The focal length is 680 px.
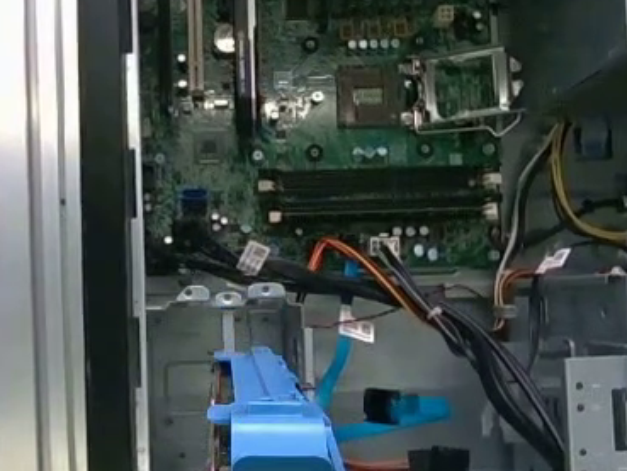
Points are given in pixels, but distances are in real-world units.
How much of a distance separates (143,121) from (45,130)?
7.8 centimetres

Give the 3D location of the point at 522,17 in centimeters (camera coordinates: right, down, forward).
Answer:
(13.2, -13.9, 45.7)

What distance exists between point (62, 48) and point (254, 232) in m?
0.193

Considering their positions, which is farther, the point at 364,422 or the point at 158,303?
the point at 364,422

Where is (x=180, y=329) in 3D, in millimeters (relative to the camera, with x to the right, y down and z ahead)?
(-89, 63, 443)

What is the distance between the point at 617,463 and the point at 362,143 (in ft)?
0.804

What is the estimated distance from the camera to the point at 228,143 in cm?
45.5

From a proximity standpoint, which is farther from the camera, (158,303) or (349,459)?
(349,459)

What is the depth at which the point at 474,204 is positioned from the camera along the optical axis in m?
0.462

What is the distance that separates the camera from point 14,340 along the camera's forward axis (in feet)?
1.465

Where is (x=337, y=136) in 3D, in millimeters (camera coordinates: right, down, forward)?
(15, -66, 465)

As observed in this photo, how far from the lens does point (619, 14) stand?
349mm

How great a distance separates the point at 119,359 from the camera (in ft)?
0.922

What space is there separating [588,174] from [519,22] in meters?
0.115

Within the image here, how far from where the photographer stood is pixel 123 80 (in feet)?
0.981

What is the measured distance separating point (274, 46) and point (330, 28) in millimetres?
40

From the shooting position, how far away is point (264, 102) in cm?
46.1

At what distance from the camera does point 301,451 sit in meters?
0.117

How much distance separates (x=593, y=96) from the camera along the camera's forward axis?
1.345ft

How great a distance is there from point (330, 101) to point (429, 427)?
228 millimetres
